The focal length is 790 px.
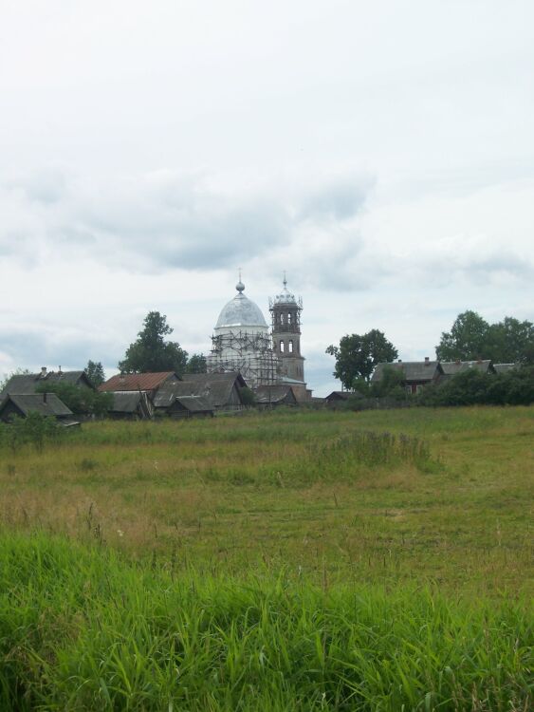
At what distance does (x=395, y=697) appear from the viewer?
404 cm

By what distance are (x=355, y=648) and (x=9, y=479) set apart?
1384 centimetres

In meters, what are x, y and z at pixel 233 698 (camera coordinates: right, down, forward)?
(-0.18, 1.85, 4.27)

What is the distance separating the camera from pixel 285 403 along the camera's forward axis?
69375 millimetres

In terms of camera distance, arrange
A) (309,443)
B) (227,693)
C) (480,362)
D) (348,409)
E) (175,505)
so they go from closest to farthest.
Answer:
(227,693), (175,505), (309,443), (348,409), (480,362)

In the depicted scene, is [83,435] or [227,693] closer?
[227,693]

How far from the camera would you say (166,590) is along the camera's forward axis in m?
5.43

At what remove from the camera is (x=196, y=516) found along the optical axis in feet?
38.8

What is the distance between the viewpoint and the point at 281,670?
14.6 ft

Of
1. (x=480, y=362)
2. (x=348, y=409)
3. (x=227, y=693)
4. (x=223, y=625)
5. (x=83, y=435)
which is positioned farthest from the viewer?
(x=480, y=362)

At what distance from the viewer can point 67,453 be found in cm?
2136

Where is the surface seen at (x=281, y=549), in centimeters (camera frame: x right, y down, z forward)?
(16, 220, 898)

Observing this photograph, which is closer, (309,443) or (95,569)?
(95,569)

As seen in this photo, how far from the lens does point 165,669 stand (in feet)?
14.4

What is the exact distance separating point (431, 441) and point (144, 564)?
17857mm

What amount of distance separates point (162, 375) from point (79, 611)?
62.5 meters

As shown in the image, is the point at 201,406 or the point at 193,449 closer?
the point at 193,449

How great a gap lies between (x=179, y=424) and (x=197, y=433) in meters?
10.1

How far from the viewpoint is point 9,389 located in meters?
55.7

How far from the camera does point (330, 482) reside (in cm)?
1490

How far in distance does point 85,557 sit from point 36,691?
202cm

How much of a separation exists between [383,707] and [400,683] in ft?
0.54

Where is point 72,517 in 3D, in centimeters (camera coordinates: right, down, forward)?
(-239, 199, 970)
